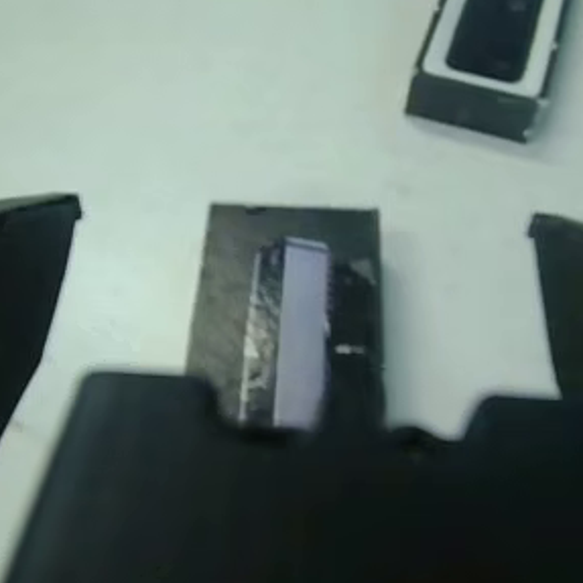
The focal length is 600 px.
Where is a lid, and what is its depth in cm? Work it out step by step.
Position in the image: (293, 313)
Edges: (195, 315), (379, 320)
Size in the image = √((379 − 195)² + (320 − 315)²) = 184 px
Physical size ≈ 5.7 cm
Distance from the camera = focal length × physical size / size in the image = 600 × 5.7 / 184 = 18.6 cm
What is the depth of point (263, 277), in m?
0.188
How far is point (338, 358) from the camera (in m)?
0.174
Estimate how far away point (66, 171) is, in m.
0.244
